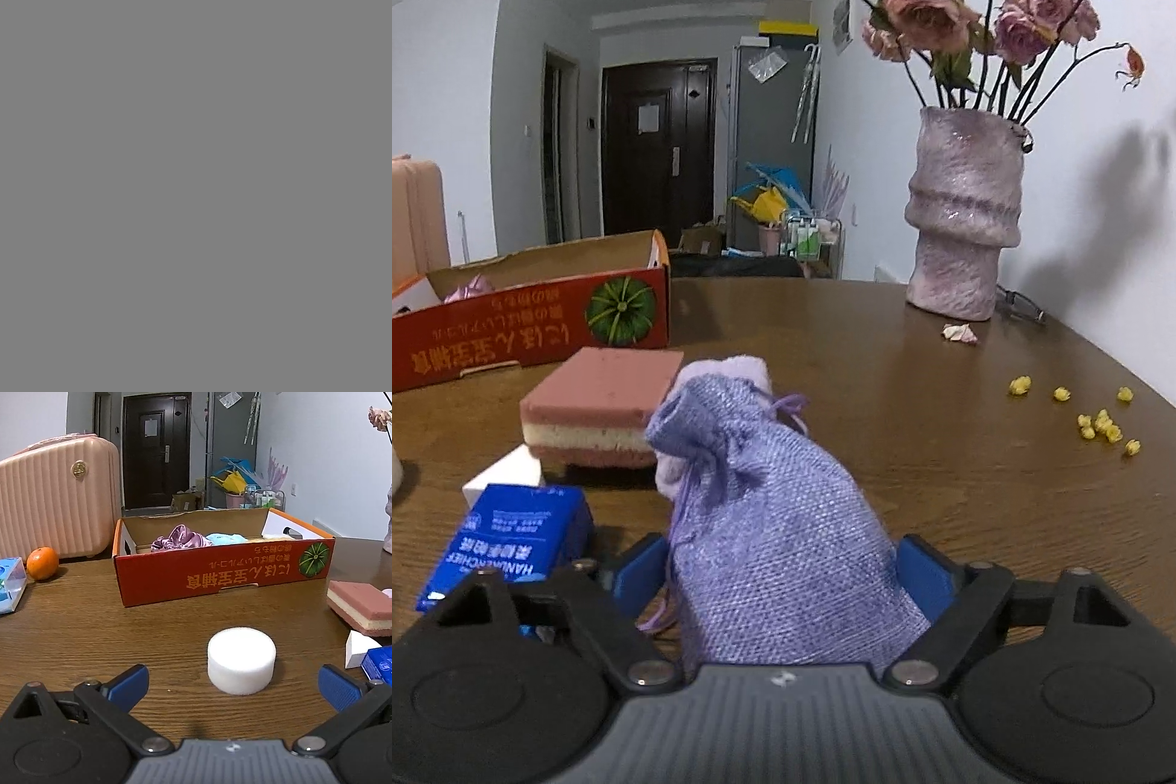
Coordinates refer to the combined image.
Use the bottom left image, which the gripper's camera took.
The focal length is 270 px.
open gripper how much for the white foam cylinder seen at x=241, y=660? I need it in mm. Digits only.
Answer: 56
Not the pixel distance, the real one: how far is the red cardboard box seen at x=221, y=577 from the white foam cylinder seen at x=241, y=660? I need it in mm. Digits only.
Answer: 167
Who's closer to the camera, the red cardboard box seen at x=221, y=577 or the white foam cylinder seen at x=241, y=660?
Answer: white foam cylinder
